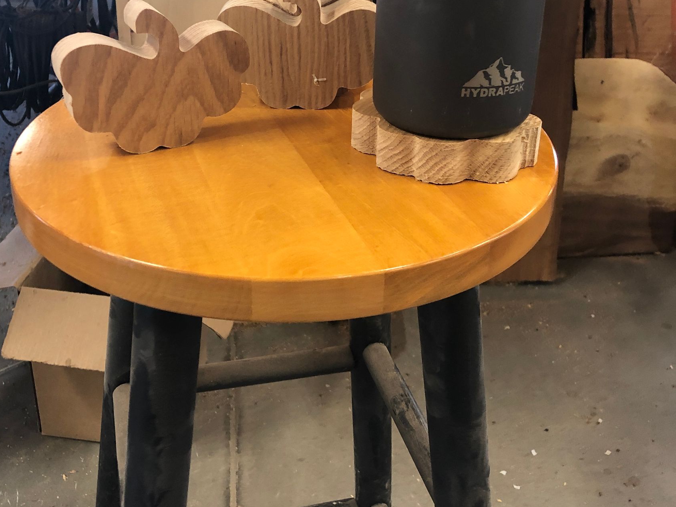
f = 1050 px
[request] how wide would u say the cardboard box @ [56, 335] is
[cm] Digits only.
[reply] 21.7
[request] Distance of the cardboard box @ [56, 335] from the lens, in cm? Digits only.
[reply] 98.8
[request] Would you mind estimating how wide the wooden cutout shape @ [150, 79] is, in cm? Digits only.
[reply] 10.0
